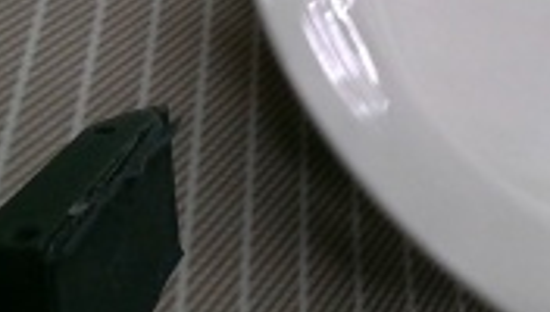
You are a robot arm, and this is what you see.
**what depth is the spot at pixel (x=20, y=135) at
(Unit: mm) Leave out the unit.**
150

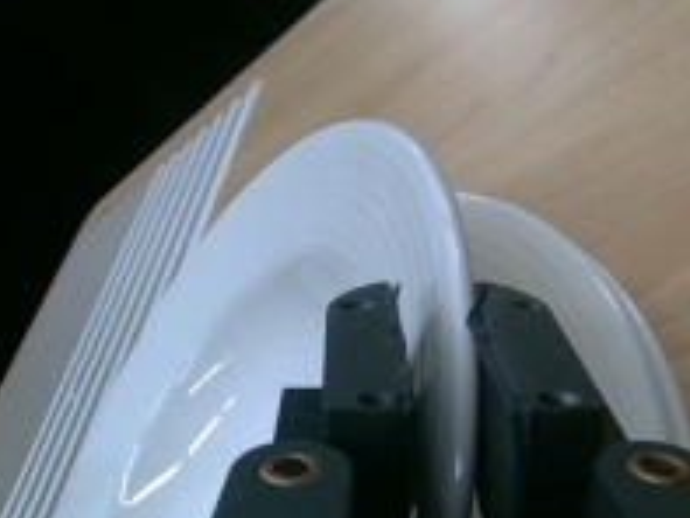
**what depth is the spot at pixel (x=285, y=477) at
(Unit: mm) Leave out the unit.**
71

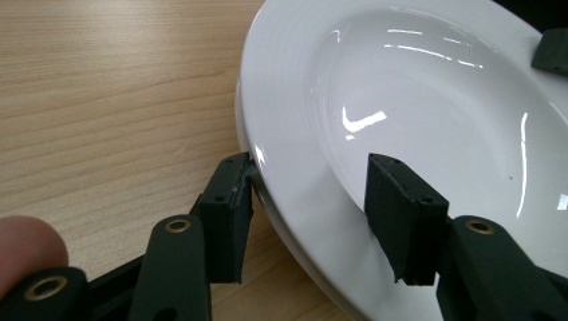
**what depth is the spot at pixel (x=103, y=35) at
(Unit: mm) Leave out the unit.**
163

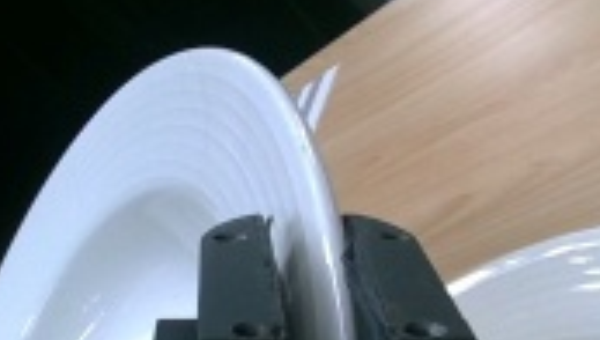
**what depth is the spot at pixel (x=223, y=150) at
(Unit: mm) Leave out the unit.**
157

